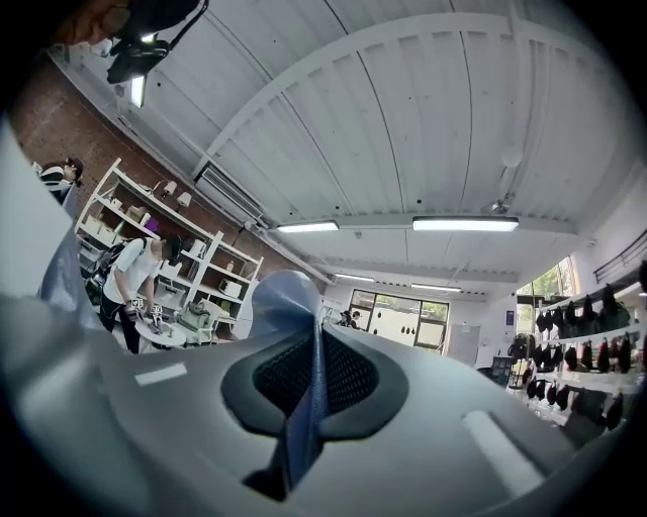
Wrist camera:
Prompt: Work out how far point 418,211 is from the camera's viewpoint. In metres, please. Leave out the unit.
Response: 1.810

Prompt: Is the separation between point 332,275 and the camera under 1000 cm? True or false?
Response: True.

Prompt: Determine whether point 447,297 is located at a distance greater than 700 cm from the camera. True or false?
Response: False.

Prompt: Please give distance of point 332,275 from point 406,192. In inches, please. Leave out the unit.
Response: 187.7

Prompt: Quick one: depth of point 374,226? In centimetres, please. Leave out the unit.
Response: 209.5

